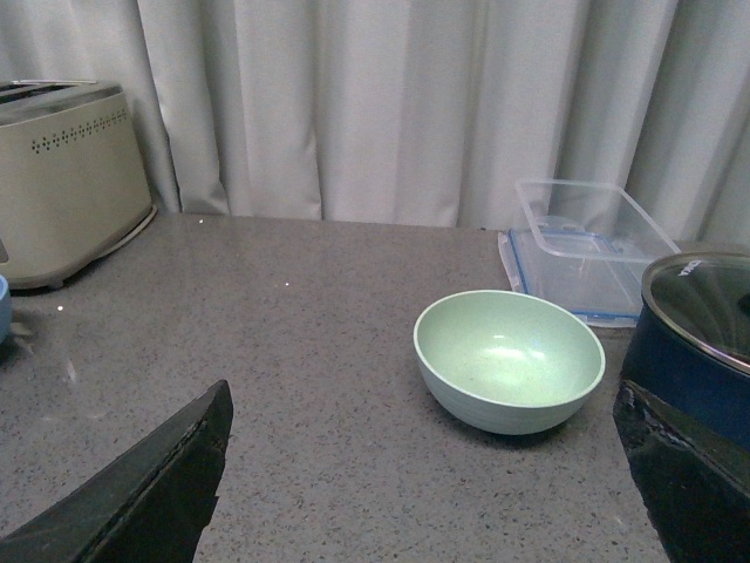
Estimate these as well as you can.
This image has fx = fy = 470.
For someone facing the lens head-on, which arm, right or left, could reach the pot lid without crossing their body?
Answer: Left
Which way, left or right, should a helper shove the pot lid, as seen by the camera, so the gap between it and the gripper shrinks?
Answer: Left
